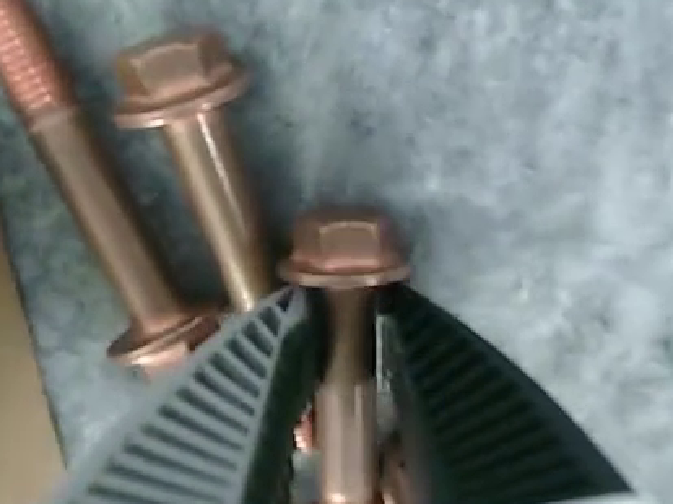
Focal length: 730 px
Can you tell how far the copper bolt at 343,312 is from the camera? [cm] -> 11.9 centimeters.
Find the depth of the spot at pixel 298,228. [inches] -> 4.8 inches.
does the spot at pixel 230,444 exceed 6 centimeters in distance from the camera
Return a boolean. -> True
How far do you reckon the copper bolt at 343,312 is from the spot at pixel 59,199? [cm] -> 5.5 centimeters.
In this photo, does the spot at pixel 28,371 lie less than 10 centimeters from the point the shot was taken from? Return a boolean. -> False
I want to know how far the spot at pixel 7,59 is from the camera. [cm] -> 11.6 centimeters.
